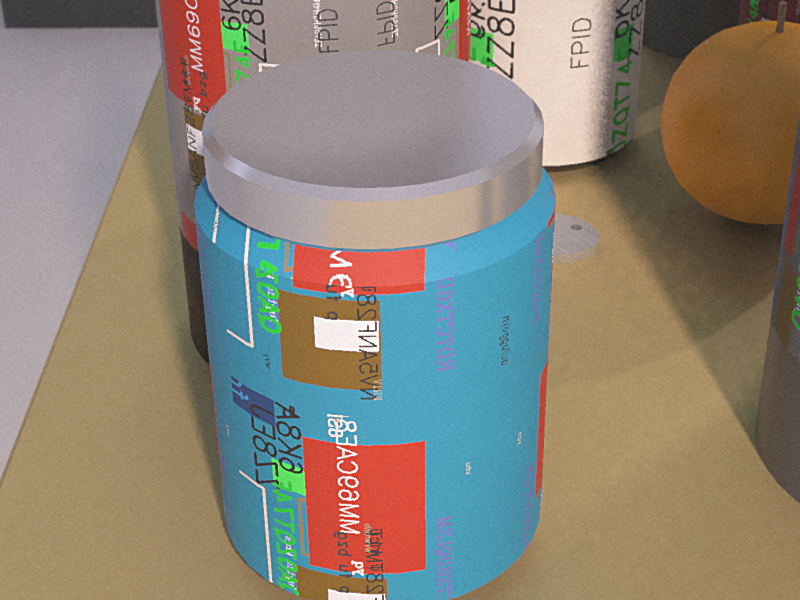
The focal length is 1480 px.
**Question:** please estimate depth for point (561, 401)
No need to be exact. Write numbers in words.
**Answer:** Forty-three centimetres

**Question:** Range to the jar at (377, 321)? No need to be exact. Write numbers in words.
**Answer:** Thirty-one centimetres

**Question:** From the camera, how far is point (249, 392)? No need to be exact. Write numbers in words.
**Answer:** Thirty-three centimetres

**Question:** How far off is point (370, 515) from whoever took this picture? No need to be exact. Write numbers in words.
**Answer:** Thirty-four centimetres

